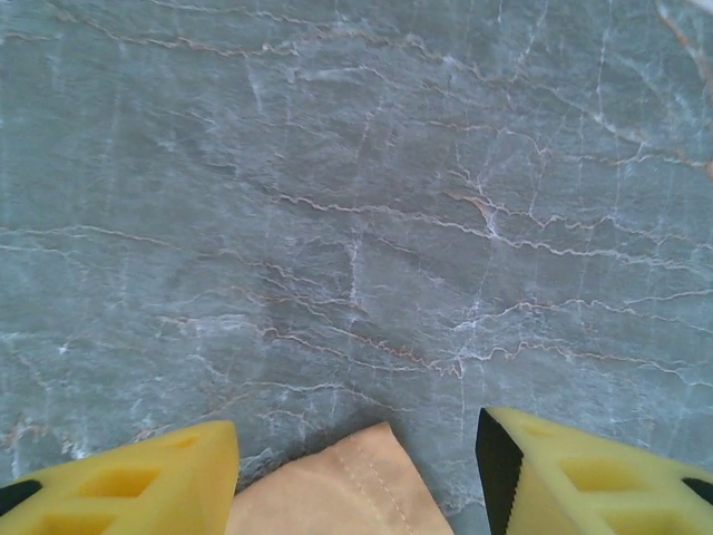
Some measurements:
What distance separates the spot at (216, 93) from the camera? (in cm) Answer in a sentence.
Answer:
From where the picture was taken, the spot at (216, 93) is about 13.2 centimeters away.
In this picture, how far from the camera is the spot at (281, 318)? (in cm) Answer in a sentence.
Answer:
From where the picture was taken, the spot at (281, 318) is about 13.4 centimeters away.
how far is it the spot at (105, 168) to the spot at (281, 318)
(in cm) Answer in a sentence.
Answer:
The straight-line distance between the spot at (105, 168) and the spot at (281, 318) is 6.8 centimeters.
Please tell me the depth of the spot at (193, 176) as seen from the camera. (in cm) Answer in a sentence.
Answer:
The range from the camera to the spot at (193, 176) is 13.1 centimeters.
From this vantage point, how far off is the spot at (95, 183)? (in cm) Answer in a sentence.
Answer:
The camera is separated from the spot at (95, 183) by 12.9 centimeters.
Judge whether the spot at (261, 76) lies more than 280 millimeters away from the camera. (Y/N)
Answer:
N
